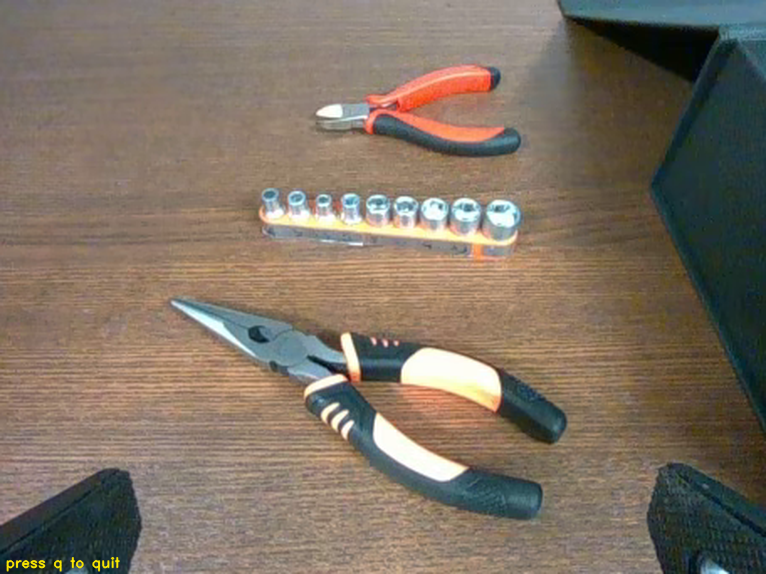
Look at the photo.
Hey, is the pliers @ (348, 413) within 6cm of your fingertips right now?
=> No
